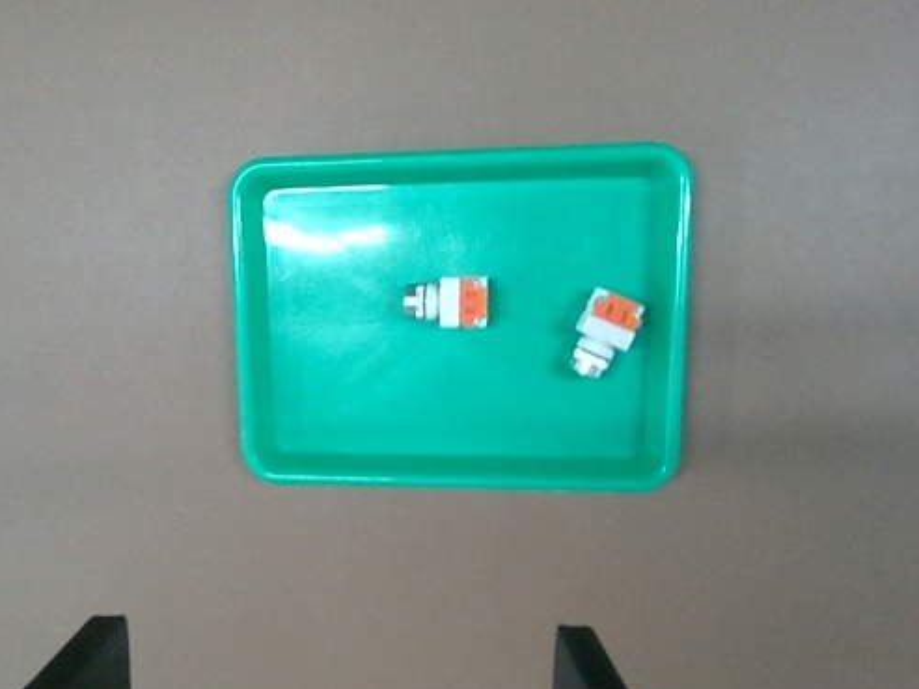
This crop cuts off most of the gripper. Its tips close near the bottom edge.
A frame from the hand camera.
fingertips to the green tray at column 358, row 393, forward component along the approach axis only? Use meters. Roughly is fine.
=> 0.42 meters along the approach axis.
